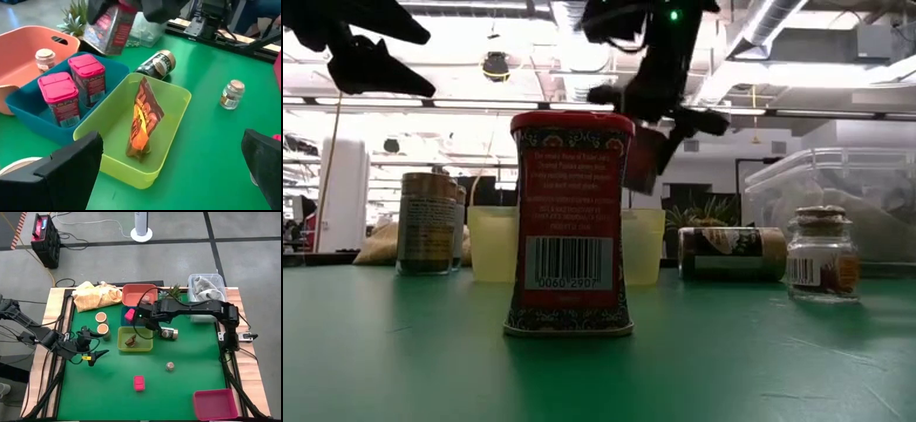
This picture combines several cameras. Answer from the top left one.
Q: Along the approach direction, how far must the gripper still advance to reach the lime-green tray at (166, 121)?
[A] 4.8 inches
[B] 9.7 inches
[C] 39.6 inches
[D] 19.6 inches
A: B
